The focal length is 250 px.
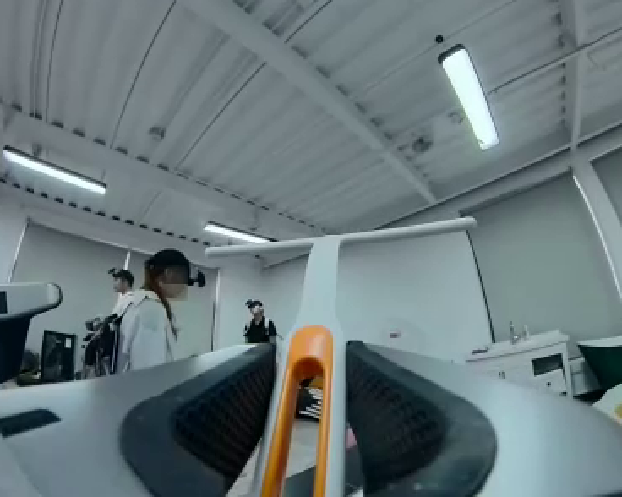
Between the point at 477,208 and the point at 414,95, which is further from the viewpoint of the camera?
the point at 477,208

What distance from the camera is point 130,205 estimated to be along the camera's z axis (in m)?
3.10

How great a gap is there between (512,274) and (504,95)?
195.0 centimetres

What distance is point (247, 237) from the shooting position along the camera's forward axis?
3.33 meters

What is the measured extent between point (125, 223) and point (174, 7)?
11.400 ft

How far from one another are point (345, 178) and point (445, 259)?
162.2 cm

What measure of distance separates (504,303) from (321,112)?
2.83 m

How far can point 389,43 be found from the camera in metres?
1.33

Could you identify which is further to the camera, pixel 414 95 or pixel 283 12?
pixel 414 95

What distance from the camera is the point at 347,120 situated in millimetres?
1766

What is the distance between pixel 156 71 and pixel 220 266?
12.048ft

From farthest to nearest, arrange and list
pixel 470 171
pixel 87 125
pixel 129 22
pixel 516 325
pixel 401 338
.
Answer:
1. pixel 401 338
2. pixel 470 171
3. pixel 516 325
4. pixel 87 125
5. pixel 129 22

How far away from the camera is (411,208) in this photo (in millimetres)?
3279

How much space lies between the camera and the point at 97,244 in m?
3.38

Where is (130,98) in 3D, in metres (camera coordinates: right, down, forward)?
(-1.439, -1.144, 1.560)

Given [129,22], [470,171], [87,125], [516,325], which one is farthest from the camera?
[470,171]

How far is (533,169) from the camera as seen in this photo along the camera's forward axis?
7.891ft

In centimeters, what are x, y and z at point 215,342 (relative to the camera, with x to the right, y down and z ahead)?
(-166.9, 167.7, 429.2)

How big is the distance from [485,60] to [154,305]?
2.59 meters

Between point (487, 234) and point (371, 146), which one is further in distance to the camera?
point (487, 234)

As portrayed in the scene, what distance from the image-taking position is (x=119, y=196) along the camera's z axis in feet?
9.48

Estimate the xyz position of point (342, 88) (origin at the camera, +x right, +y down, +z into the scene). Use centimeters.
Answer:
(23.9, -120.4, 169.5)

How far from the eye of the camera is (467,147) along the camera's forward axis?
236.6 centimetres
